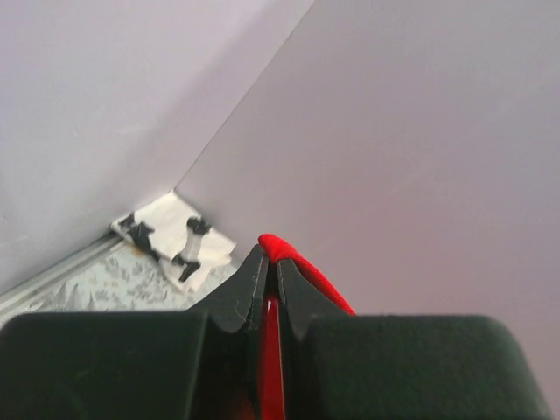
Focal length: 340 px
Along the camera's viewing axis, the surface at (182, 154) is 29.8 inches out.
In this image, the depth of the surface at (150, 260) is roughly 30.1 inches.
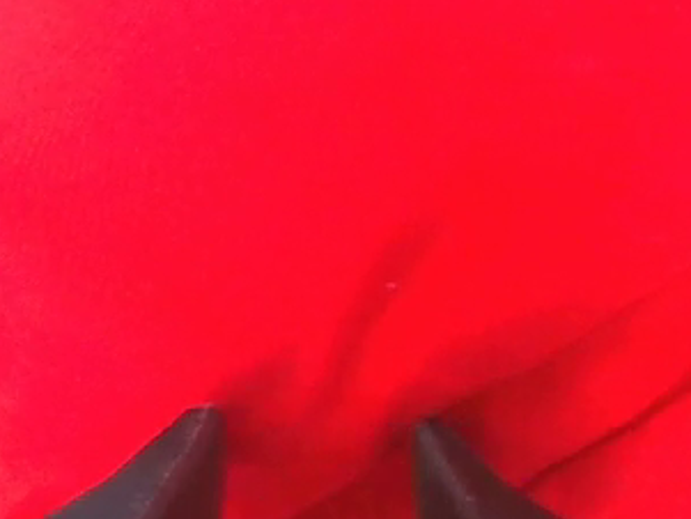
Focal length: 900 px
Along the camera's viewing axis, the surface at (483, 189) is 5.0 inches out.
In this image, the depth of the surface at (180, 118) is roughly 5.1 inches.
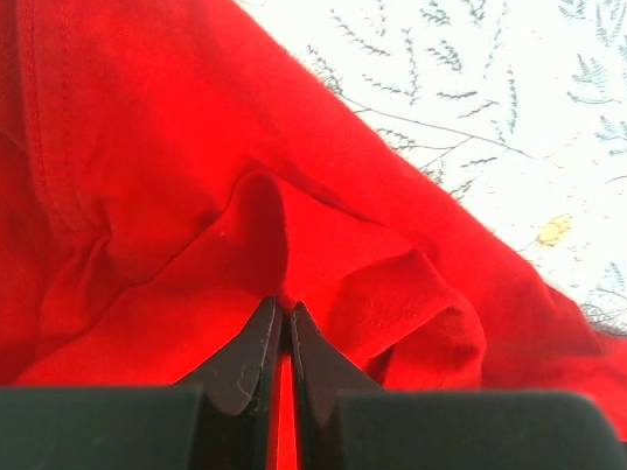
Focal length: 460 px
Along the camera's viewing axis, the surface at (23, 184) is 4.5 inches out.
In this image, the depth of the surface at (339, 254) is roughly 5.8 inches.
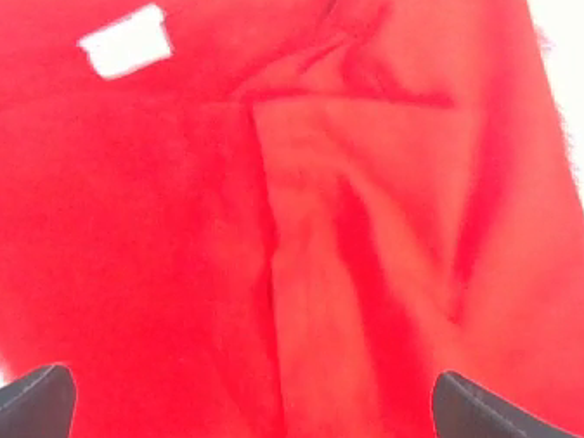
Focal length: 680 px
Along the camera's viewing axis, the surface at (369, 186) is 10.2 inches out.
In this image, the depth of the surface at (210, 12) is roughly 9.9 inches.
